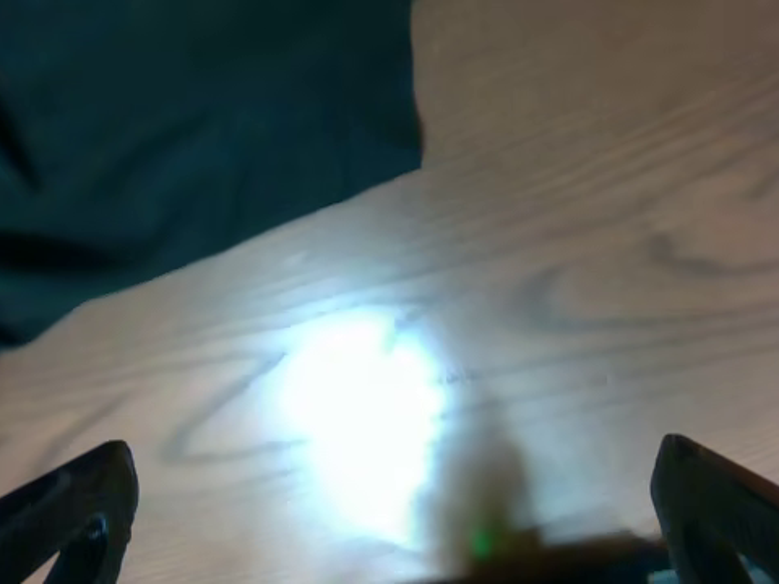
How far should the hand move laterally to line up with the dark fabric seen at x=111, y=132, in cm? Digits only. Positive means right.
-14.3
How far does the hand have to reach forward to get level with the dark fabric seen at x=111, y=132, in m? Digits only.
0.202
